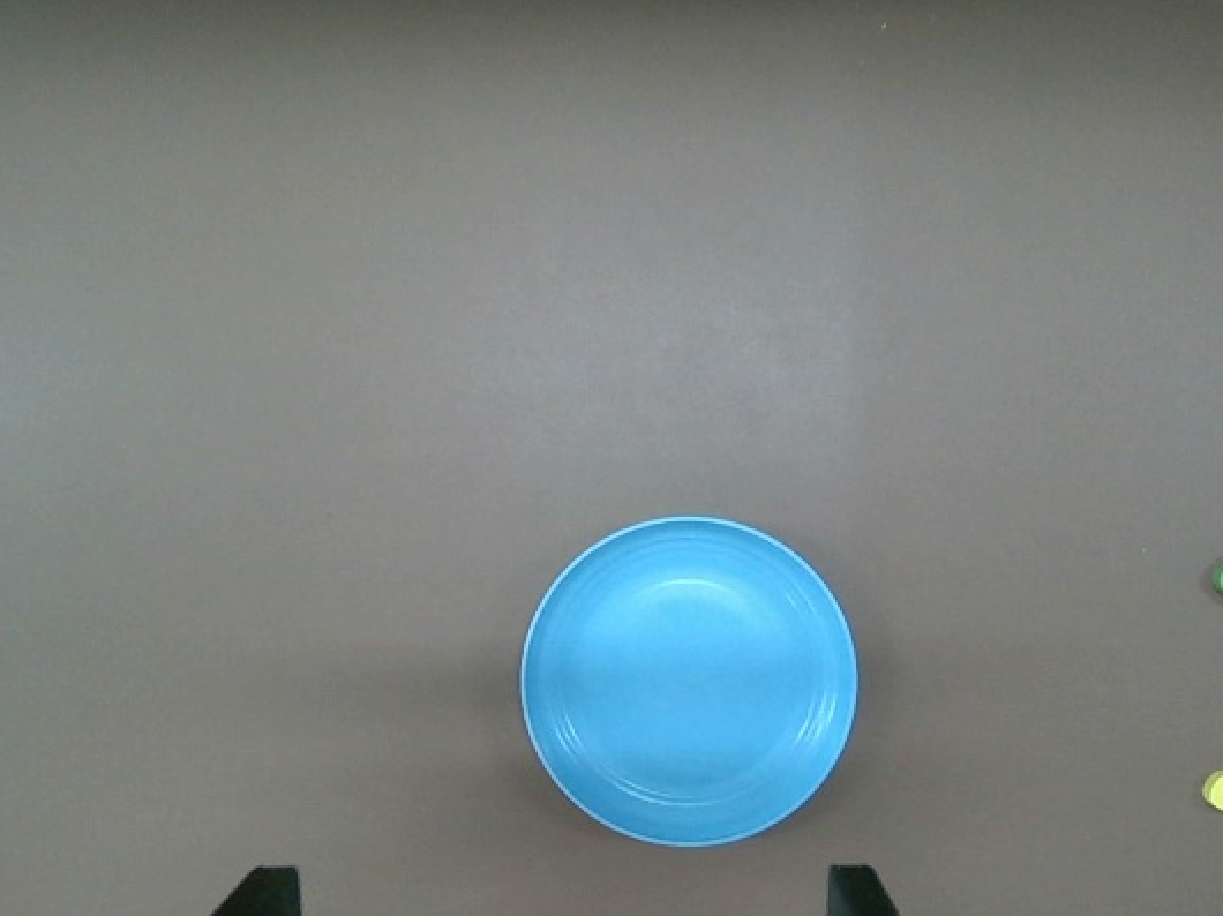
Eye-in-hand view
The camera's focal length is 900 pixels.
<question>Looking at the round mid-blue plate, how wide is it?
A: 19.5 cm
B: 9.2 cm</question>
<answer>A</answer>
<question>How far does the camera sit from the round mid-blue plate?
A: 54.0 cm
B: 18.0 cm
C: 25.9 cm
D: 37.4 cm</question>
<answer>A</answer>
